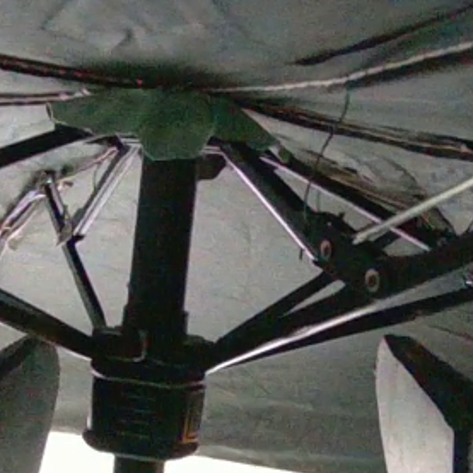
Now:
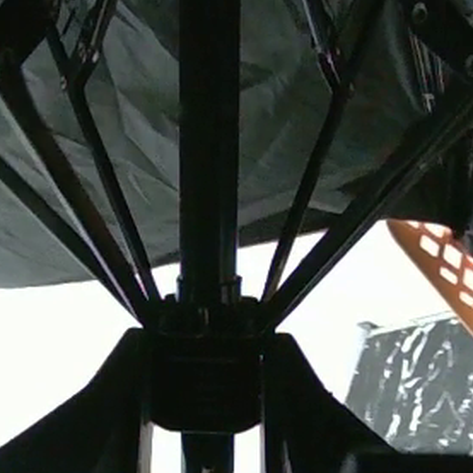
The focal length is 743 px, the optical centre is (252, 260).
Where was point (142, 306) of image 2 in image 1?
moved
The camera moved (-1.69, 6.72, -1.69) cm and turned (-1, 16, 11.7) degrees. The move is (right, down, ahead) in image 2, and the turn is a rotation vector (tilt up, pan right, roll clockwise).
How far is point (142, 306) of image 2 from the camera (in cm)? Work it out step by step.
In image 1: it moved, so can't triangulate
Estimated depth ≈ 13.0 cm
